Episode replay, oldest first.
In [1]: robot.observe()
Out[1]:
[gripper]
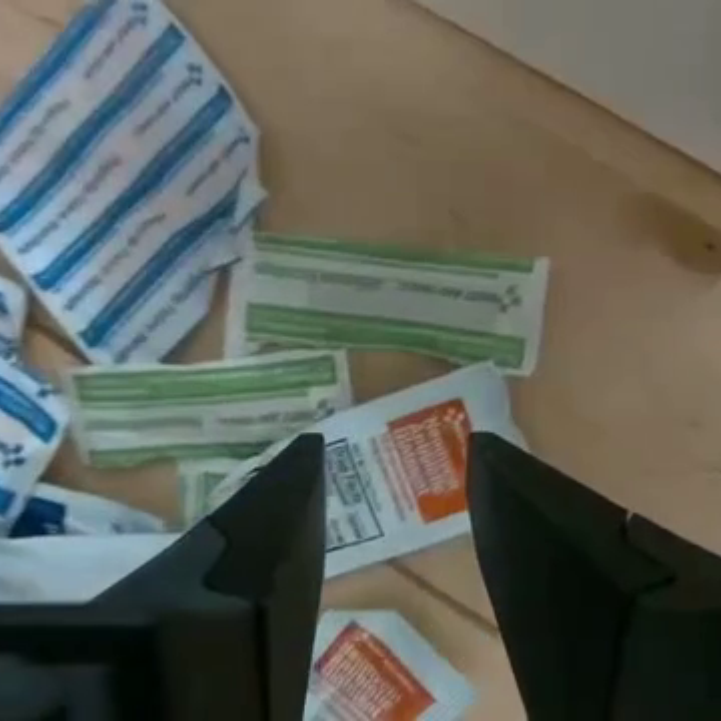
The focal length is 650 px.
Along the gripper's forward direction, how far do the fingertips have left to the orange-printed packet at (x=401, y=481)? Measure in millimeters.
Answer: 17mm
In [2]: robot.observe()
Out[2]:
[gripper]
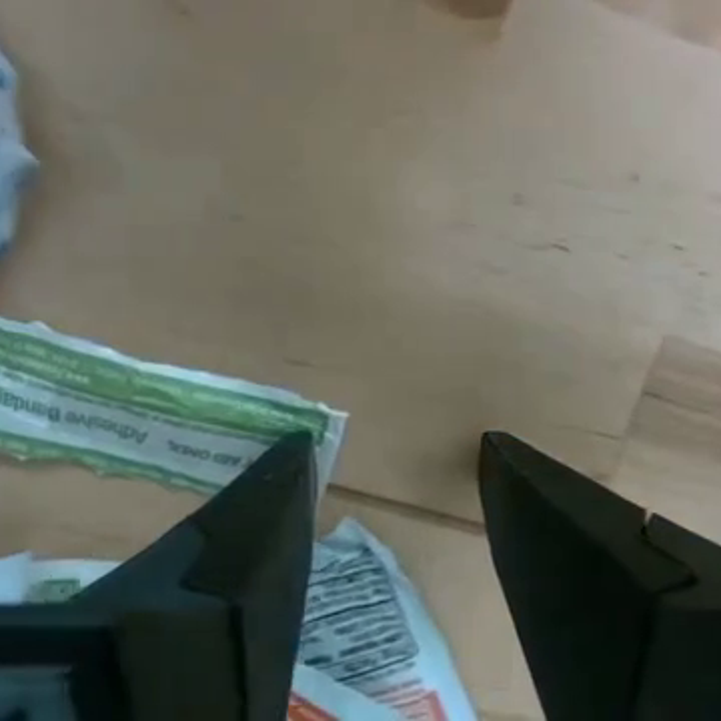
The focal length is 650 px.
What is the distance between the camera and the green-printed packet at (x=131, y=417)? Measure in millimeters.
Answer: 102mm
